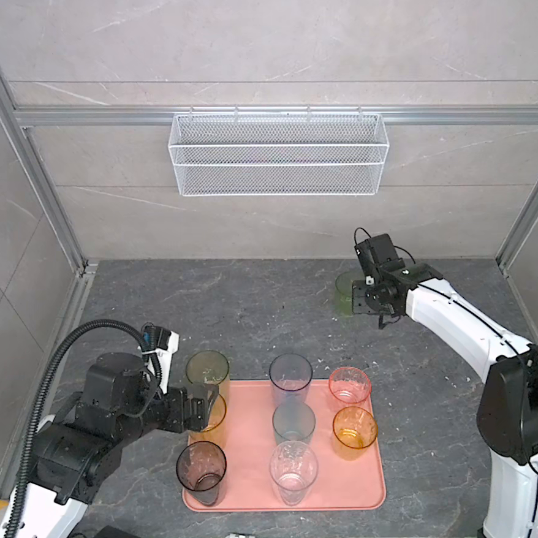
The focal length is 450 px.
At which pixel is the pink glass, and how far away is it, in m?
(350, 386), 0.957 m
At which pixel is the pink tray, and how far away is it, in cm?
(322, 452), 91.0 cm
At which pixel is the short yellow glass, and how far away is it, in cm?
(355, 429), 90.8 cm
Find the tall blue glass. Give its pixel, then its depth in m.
(291, 373), 0.880 m
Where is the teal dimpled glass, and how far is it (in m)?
(293, 421), 0.897 m
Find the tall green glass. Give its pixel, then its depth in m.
(212, 367), 0.884 m
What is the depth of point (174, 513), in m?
0.822
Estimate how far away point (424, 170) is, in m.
1.059
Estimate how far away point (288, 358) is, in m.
0.865
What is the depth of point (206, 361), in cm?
85.9
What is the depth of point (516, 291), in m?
1.238
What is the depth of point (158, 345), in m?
0.614
